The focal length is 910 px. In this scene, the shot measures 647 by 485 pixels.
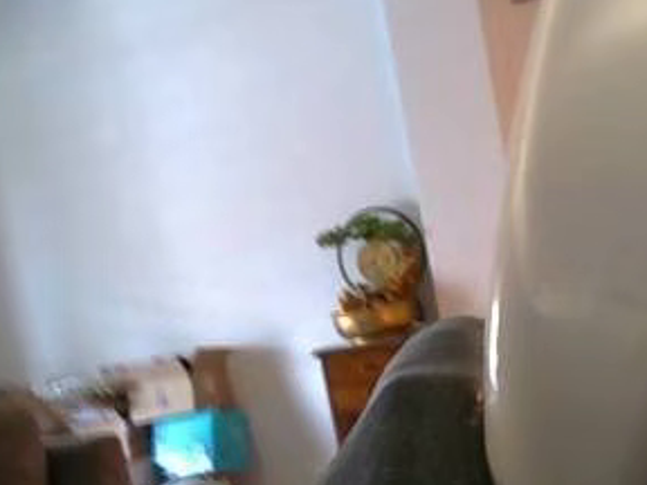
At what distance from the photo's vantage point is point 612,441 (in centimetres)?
5.6

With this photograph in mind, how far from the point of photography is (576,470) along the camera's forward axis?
57 mm

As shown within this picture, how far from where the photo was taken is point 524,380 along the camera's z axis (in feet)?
0.192

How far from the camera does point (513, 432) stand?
6.0cm

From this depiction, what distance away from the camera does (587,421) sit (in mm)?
56
